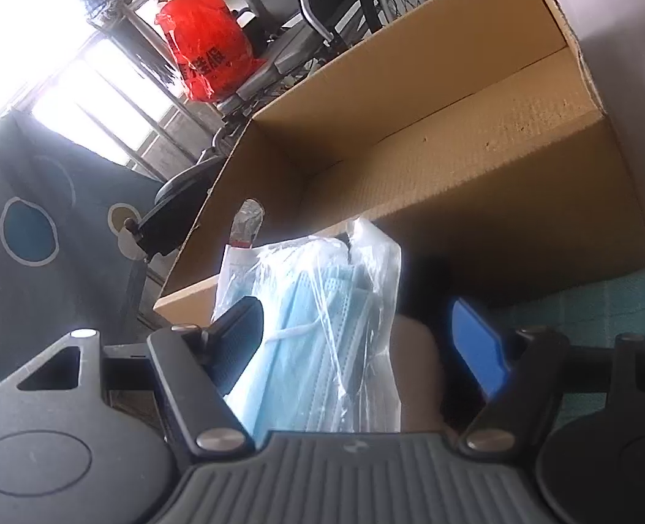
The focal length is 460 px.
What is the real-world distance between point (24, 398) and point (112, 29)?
6.550 ft

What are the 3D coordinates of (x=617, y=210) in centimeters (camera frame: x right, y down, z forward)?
(15.2, -2.3, 20.2)

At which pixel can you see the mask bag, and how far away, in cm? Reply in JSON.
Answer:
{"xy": [313, 327], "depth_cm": 21.3}

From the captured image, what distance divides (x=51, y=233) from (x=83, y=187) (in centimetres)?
20.8

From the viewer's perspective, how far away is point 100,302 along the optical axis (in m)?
1.497

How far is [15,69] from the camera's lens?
1511 mm

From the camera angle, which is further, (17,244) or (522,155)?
(17,244)

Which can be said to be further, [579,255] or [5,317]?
[5,317]

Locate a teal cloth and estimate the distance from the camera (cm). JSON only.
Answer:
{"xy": [626, 309], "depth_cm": 23.5}

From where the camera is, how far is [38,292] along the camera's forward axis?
1345mm

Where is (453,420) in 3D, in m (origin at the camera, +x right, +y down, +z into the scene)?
(0.062, 0.079, 0.209)

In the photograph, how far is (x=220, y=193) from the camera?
1.789ft

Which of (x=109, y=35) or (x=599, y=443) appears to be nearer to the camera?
(x=599, y=443)

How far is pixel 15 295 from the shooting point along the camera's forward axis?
1283 mm

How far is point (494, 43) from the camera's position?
40.5 cm

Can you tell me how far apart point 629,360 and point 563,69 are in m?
0.409

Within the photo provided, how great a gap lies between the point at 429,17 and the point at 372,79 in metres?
0.099

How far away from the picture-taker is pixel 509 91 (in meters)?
0.421

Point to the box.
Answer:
(473,168)

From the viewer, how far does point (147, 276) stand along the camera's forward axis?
1.655 metres
